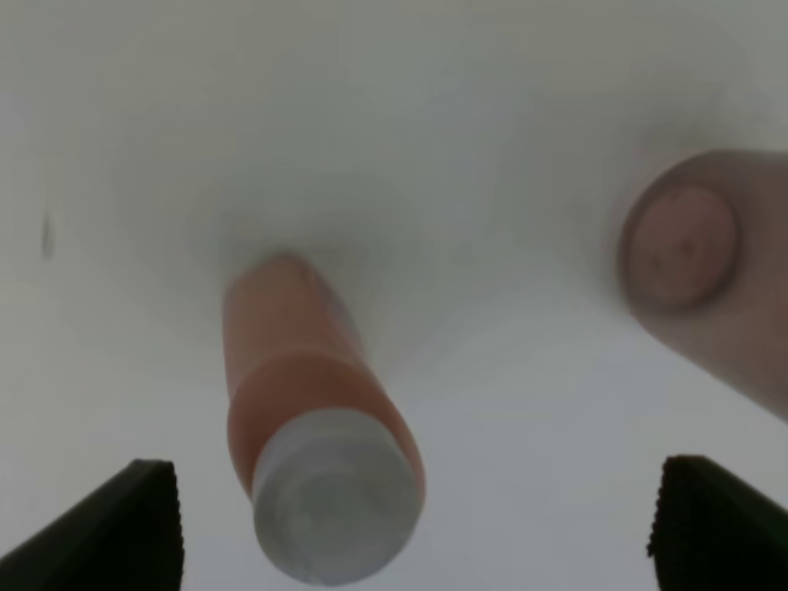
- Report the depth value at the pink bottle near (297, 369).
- Estimated at 13.8 centimeters.
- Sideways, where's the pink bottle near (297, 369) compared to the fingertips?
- Just about 2.3 centimeters left.
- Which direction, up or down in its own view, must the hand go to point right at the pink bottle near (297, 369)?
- Head up to aim at the pink bottle near (297, 369).
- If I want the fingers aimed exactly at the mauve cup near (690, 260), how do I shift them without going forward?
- Just 7.6 centimeters right and 0.5 centimeters up.
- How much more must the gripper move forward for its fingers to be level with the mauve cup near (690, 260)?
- Roughly 9.2 centimeters.
